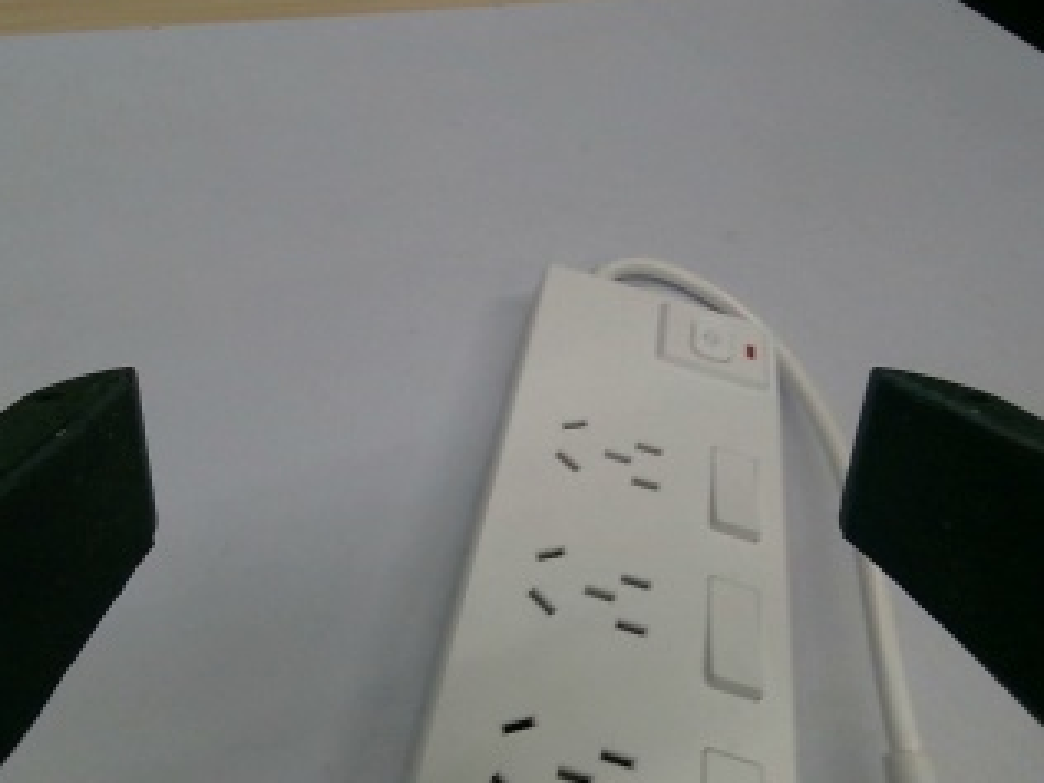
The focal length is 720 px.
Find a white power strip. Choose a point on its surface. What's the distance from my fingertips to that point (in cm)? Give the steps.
Where the fingertips would meet: at (513, 399), depth: about 11.2 cm
White power strip: at (616, 672), depth: about 17.3 cm
Forward = object depth - fingertip depth = 17.3 - 11.2 = 6.1 cm
Right of the fingertips: about 3.0 cm
Down from the fingertips: about 6.7 cm
Distance = sqrt(forward^2 + right^2 + down^2) = sqrt(6.1^2 + 3.0^2 + 6.7^2) = 9.5 cm
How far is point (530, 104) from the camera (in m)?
0.372
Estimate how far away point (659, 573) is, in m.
0.191
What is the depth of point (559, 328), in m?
0.242
